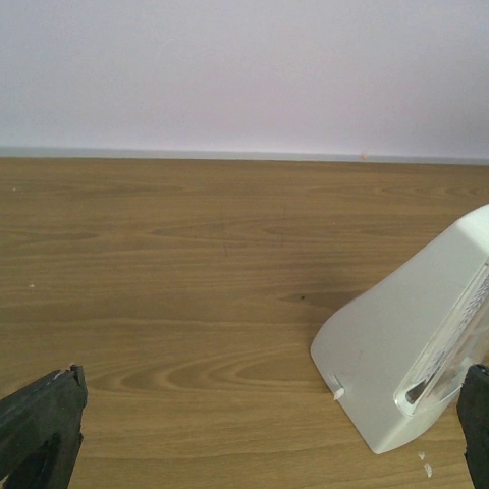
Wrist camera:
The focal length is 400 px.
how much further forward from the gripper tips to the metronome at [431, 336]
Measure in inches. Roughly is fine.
5 inches
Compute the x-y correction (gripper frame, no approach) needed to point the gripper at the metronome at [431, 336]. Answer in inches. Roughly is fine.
right 4 inches and down 3 inches
